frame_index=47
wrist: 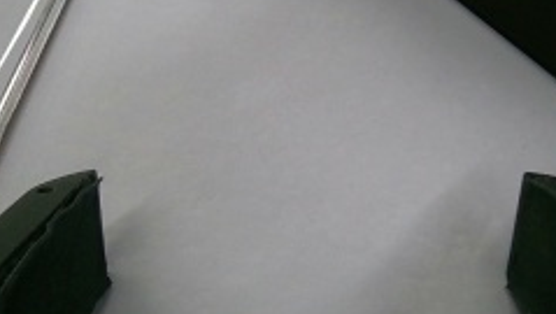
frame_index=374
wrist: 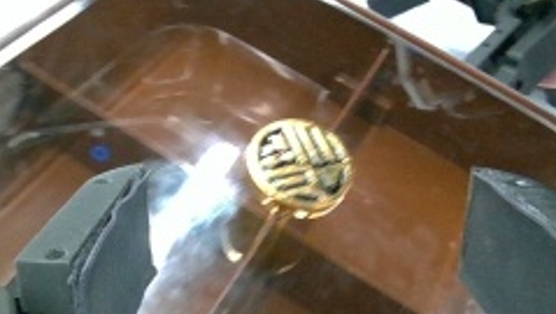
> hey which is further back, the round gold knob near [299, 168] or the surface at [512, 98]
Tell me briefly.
The surface at [512, 98], it's more distant.
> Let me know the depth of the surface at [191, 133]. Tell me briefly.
Estimated at 26 centimetres.
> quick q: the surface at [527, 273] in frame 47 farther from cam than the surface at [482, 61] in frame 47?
No
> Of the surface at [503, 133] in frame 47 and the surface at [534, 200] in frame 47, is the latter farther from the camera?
No
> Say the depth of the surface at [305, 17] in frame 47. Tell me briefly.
Approximately 13 centimetres.
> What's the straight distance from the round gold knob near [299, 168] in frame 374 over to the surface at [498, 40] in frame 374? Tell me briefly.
Around 17 centimetres, point to point.
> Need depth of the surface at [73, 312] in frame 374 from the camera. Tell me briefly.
Around 7 centimetres.
